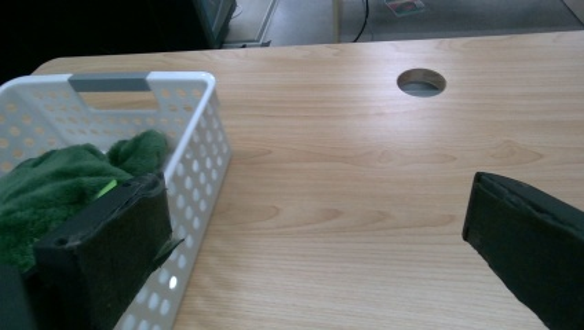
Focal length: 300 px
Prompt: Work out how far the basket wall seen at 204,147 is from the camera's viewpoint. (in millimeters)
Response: Close to 228 millimeters.

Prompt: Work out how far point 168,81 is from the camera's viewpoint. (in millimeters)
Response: Close to 243 millimeters.

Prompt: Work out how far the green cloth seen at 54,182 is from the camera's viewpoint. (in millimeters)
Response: Close to 220 millimeters.

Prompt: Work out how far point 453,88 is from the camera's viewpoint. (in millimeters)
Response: Close to 307 millimeters.

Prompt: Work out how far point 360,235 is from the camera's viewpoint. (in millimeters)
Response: Close to 223 millimeters.

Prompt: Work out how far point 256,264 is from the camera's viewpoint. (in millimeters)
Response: Close to 221 millimeters.

